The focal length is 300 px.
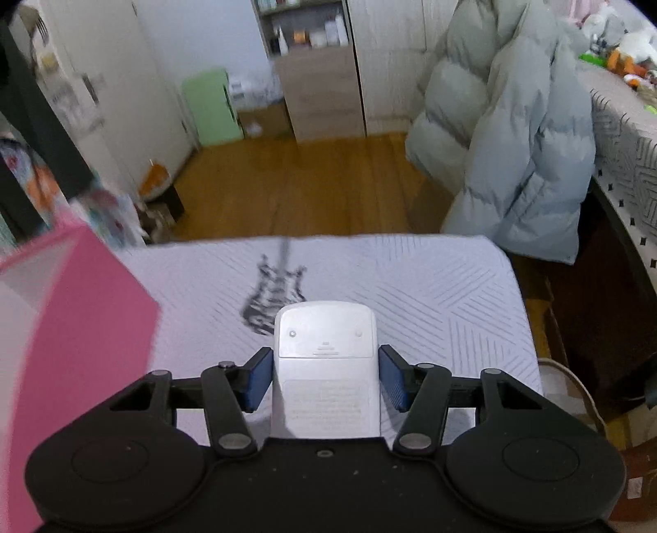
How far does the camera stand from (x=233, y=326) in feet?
0.73

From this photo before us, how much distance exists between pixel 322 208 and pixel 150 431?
1.41m

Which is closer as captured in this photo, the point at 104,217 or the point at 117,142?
the point at 104,217

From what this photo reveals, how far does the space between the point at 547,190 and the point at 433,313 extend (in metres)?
0.55

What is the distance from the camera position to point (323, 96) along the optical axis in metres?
1.57

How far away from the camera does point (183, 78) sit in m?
1.70

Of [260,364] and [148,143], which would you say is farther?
[148,143]

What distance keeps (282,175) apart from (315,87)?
582 millimetres

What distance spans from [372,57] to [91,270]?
1748 mm

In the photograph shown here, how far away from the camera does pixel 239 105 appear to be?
174.3 cm

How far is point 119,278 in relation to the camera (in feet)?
0.63

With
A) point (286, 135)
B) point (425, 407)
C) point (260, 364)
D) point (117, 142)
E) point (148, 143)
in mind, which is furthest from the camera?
point (286, 135)

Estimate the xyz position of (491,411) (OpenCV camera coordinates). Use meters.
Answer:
(0.041, 0.031, 0.064)

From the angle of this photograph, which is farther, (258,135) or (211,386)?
(258,135)

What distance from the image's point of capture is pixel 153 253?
0.950ft

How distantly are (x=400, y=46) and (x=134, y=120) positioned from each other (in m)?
1.61

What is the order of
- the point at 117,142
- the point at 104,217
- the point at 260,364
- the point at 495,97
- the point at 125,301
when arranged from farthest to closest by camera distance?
the point at 117,142, the point at 104,217, the point at 495,97, the point at 125,301, the point at 260,364

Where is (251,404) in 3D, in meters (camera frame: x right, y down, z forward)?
(-0.026, 0.041, 0.099)

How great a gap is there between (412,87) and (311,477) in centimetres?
188.7

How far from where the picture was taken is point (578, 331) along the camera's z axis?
0.64 m

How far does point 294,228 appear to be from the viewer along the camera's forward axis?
4.452ft

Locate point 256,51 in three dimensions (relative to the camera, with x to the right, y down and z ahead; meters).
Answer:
(-0.455, -1.548, 1.551)

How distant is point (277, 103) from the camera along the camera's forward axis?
5.626 feet
